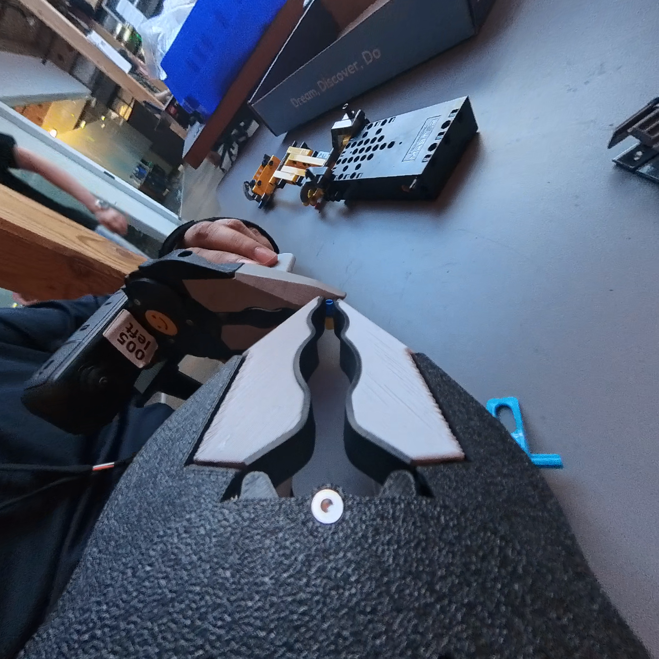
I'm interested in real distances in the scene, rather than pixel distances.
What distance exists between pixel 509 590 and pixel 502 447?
0.031 metres

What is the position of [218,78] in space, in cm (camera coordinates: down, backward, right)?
(-49.5, -54.5, -21.9)

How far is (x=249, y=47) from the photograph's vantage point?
541mm

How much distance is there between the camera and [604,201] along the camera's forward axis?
0.122 m

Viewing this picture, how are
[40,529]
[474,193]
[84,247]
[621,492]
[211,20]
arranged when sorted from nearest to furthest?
1. [621,492]
2. [474,193]
3. [40,529]
4. [211,20]
5. [84,247]

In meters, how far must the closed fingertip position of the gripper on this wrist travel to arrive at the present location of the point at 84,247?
0.894

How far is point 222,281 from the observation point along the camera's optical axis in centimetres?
16.5

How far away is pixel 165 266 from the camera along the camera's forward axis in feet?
0.561

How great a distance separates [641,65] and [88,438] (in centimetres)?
47.6

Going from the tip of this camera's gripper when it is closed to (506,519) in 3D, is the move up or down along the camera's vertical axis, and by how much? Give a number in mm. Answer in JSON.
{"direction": "down", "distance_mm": 51}

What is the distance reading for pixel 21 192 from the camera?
1.017 metres

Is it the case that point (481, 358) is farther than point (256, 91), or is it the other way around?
point (256, 91)

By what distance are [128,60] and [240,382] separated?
605.2 centimetres

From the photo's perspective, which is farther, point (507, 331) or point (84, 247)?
point (84, 247)

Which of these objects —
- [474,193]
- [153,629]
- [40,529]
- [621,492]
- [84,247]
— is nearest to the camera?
[153,629]

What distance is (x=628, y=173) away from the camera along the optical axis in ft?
0.394

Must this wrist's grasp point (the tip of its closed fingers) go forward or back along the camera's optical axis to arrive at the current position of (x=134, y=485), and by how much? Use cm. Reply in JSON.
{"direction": "back", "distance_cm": 9.4}

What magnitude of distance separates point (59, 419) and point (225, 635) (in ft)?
0.575

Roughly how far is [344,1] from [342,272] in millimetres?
511

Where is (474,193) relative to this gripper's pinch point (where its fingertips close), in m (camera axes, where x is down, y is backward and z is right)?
(-0.069, -0.016, 0.089)

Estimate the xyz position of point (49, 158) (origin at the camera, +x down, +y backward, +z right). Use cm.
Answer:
(-206.9, -333.6, -338.2)

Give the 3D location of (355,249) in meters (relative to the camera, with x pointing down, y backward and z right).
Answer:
(-0.065, -0.223, 0.021)

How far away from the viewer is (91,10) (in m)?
3.988

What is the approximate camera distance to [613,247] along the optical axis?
11.3 cm

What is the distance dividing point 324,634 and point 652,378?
0.407ft

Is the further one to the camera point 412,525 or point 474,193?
point 474,193

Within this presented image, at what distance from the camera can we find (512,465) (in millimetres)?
63
